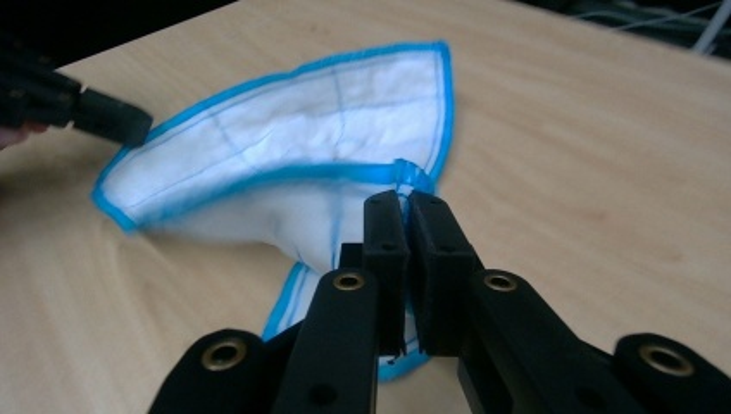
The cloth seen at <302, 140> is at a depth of 10.8in.
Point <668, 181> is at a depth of 9.7in.
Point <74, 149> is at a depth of 11.7in.
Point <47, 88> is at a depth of 8.9in.
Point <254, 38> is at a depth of 16.1in.
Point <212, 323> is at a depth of 7.7in.
